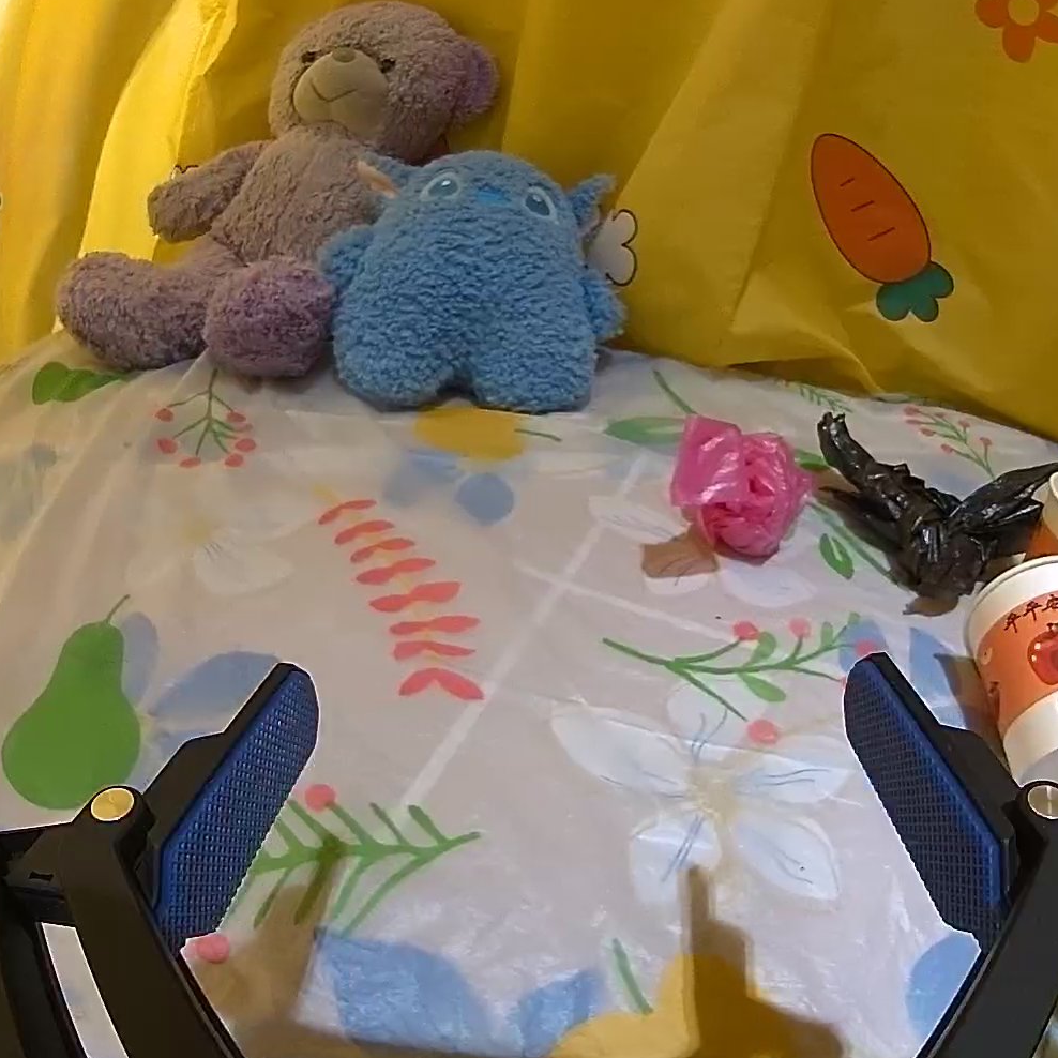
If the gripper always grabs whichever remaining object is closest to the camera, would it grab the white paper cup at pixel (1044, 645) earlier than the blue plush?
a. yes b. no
a.
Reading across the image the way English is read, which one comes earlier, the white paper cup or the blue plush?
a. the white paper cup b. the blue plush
b.
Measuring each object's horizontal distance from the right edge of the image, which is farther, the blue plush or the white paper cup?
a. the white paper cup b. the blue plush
b.
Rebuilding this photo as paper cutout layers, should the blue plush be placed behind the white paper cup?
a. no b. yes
b.
